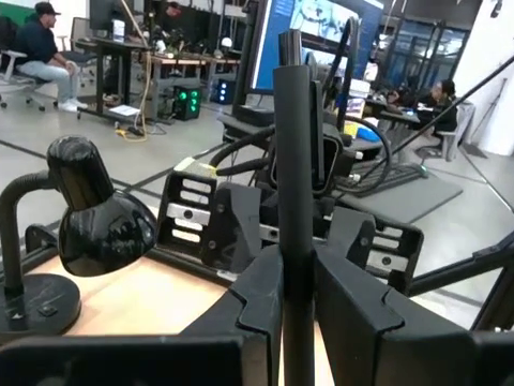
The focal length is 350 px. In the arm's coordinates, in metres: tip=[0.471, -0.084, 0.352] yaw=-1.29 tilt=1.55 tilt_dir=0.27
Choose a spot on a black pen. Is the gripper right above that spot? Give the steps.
Black pen: at (291, 161)
Where the gripper would land: (293, 257)
Gap right in the image ~ -0.009 m
Gap up in the image ~ -0.001 m
Image right, in the arm's axes = (cos(yaw), sin(yaw)) = (cos(-1.29), sin(-1.29)) = (0.277, -0.961)
Image up, in the arm's axes = (-sin(yaw), cos(yaw)) = (0.961, 0.277)
Move = gap right * image right + gap up * image up = -0.009 * (0.277, -0.961) + (-0.001) * (0.961, 0.277) = (-0.003, 0.008) m
Goal = tip + move = (0.471, -0.084) + (-0.003, 0.008) = (0.468, -0.076) m
Distance to move = sqrt((-0.003)**2 + 0.008**2) = 0.009 m
Lined up (within 0.02 m)? 0.009 < 0.02, so yes
